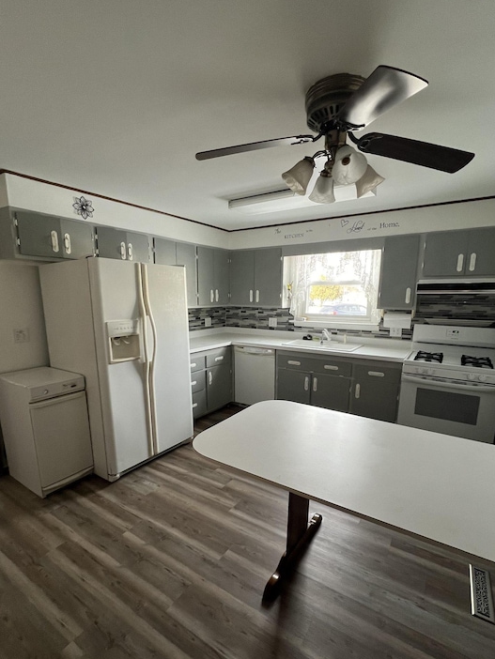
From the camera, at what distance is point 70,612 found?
1.42m

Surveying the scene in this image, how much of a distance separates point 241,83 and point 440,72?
792 millimetres

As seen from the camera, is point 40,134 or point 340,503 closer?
point 340,503

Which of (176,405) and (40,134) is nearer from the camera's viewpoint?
(40,134)

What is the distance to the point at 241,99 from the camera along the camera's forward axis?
1530mm

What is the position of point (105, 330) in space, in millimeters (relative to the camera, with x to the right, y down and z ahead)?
(-1059, 34, 2375)

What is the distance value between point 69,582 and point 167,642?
677 millimetres

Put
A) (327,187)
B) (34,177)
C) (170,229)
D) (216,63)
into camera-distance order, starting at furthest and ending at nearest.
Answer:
(170,229), (34,177), (327,187), (216,63)

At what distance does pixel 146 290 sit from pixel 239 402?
2.07 metres

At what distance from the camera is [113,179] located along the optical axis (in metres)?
2.57

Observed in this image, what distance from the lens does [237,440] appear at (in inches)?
54.3

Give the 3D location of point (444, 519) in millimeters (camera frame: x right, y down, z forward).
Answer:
(606, 590, 890)

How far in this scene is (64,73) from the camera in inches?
53.5

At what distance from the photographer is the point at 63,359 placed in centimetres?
272

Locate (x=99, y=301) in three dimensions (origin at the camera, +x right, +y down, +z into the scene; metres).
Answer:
(-1.09, -0.18, 2.35)

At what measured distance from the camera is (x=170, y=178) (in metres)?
2.52

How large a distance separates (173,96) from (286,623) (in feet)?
8.10

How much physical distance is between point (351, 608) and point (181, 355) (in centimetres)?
229

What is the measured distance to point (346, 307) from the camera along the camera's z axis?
3.87 metres

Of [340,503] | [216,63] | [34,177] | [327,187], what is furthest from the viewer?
[34,177]

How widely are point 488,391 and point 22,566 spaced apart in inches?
135

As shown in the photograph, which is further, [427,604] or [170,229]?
[170,229]

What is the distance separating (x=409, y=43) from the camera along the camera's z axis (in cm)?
118
